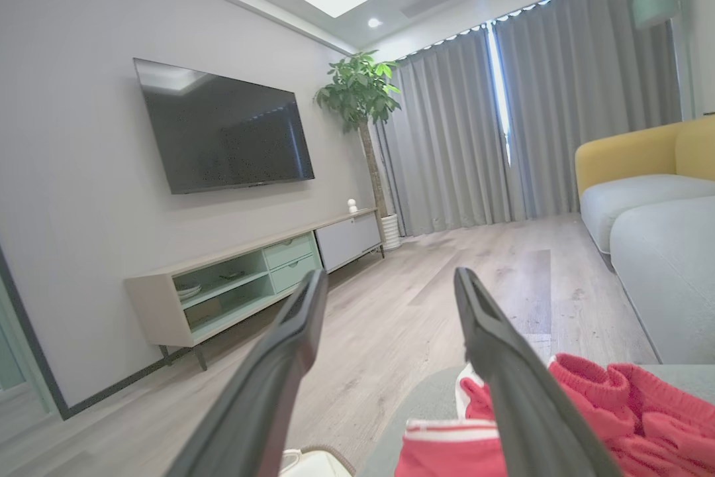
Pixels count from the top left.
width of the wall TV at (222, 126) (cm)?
73.8 centimetres
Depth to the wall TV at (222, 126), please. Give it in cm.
204.2 centimetres
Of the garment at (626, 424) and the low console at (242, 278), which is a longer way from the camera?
The low console
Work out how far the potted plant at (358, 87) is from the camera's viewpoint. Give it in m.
2.970 metres
